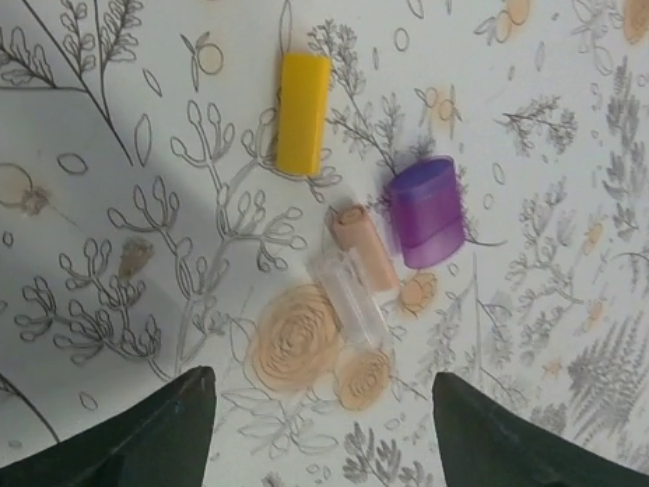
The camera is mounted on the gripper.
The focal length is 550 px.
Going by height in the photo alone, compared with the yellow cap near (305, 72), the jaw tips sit lower.
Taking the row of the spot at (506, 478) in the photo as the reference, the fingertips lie above it.
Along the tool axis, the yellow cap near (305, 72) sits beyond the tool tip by 2.2 in.
